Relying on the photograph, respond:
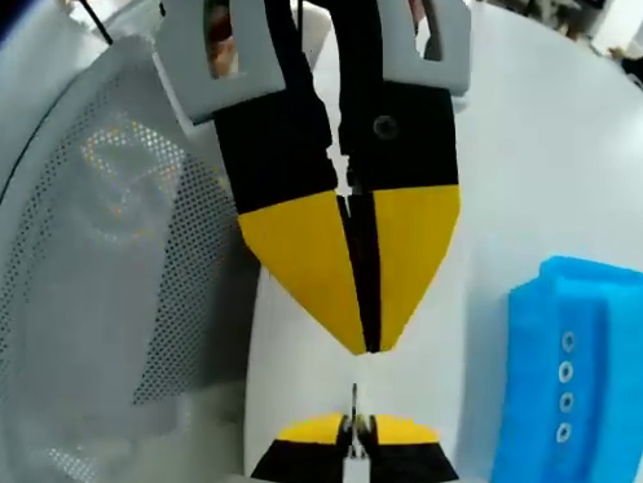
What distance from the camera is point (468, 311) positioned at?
150 millimetres

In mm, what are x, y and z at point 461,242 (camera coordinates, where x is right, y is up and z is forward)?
(92, 1, 167)

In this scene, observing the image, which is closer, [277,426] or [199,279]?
[277,426]

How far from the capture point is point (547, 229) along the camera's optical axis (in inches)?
6.30

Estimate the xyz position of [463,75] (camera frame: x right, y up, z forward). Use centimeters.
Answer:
(3.4, 4.4, 5.4)

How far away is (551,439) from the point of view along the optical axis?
10.2cm

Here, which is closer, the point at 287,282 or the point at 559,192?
the point at 287,282

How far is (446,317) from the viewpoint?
0.496 ft

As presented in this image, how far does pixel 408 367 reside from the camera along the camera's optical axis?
0.474 feet

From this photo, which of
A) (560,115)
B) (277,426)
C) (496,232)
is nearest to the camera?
(277,426)

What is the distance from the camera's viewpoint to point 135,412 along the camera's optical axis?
0.385 ft

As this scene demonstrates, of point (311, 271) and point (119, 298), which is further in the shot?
point (119, 298)

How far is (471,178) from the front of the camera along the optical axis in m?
0.183

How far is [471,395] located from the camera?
0.430ft

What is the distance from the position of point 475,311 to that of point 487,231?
58 millimetres

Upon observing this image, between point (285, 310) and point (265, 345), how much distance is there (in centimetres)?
2.6

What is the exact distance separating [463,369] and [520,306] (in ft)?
0.176

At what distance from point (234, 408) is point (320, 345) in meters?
0.091

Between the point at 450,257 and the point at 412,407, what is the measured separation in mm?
99

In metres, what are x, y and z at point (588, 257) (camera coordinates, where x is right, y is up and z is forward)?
(0.216, -0.003, 0.146)

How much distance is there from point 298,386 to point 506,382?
135 millimetres

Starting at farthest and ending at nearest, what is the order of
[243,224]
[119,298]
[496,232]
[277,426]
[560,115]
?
1. [560,115]
2. [496,232]
3. [277,426]
4. [119,298]
5. [243,224]

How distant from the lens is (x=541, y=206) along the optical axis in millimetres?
167
